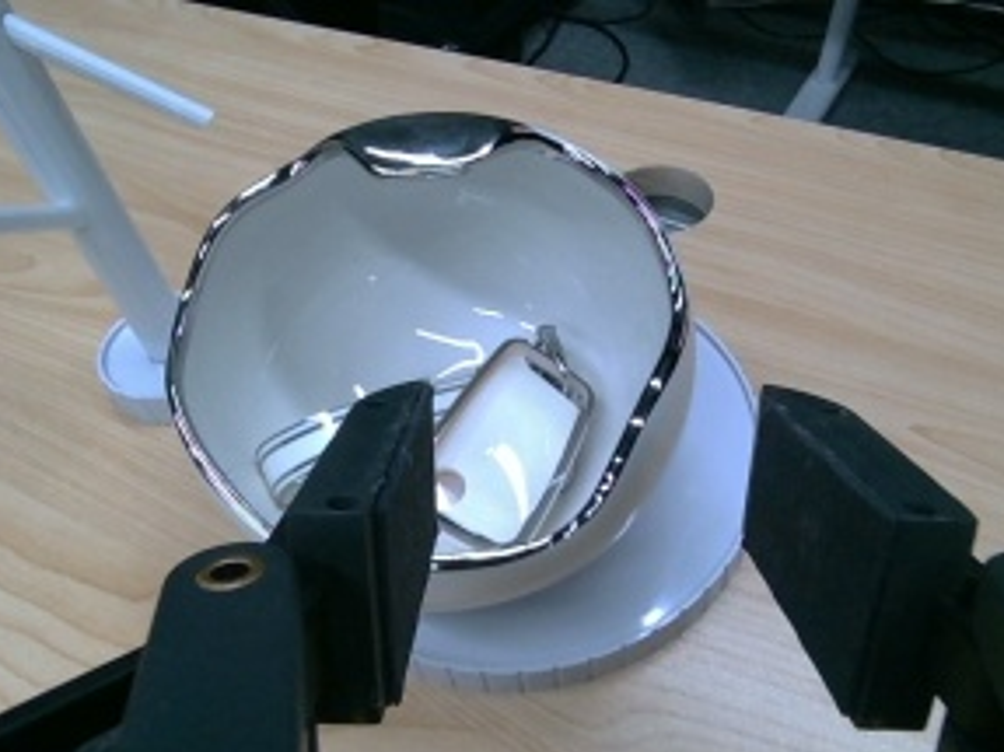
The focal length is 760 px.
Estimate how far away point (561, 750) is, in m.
0.212
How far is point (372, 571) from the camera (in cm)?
7.5
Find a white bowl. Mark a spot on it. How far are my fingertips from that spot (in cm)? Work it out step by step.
Where the fingertips would meet: pixel (590, 463), depth ≈ 11.2 cm
White bowl: pixel (446, 236), depth ≈ 24.2 cm
Forward = object depth − fingertip depth = 24.2 − 11.2 = 13.0 cm
Right of the fingertips ≈ -3.6 cm
Down from the fingertips ≈ -6.5 cm
Total distance = √(forward² + right² + down²) = √(13.0² + (-3.6)² + (-6.5)²) = 15.0 cm
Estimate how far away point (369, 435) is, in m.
0.091
